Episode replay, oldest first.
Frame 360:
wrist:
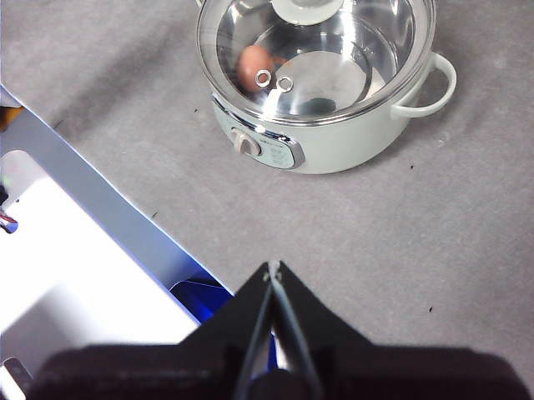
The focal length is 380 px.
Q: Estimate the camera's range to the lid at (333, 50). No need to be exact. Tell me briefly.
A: About 49 cm from the camera.
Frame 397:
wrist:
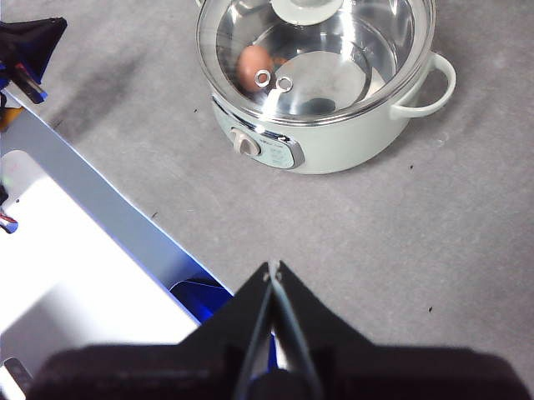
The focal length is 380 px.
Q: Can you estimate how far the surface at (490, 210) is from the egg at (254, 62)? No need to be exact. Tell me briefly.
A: Close to 32 cm.
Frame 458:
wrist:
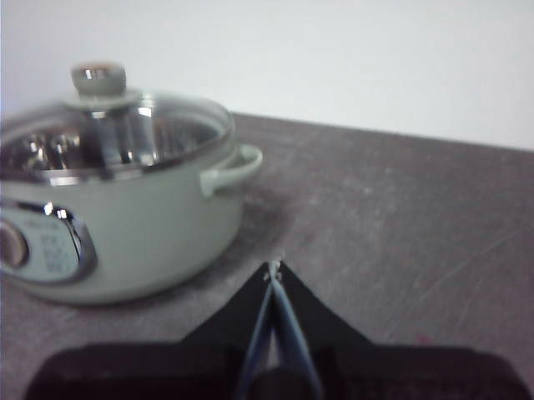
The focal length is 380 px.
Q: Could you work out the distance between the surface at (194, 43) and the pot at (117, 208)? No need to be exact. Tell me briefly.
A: ~68 cm
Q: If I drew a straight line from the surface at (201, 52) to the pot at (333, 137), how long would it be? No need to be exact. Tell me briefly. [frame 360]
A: Looks like 17 cm.
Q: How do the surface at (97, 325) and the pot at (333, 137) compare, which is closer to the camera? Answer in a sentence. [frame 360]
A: The pot at (333, 137) is closer to the camera.
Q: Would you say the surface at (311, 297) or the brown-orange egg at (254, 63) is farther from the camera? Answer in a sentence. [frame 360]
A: It's the brown-orange egg at (254, 63).
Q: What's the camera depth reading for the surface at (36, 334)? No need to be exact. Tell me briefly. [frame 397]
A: Approximately 46 cm.
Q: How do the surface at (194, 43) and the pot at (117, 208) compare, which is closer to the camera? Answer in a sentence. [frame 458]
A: The pot at (117, 208) is closest.
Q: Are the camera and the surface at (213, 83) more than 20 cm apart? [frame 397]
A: Yes.
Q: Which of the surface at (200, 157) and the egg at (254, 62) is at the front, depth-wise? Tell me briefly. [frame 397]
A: The egg at (254, 62).
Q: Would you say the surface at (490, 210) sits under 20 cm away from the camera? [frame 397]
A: No.
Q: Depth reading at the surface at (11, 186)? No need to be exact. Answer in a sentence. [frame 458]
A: It's 27 cm away.
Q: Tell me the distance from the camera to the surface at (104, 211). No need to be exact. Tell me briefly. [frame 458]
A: Approximately 28 cm.
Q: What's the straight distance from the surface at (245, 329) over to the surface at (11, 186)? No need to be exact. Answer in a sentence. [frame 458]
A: It's about 26 cm.
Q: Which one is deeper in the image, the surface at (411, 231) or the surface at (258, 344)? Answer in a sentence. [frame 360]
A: The surface at (411, 231) is more distant.
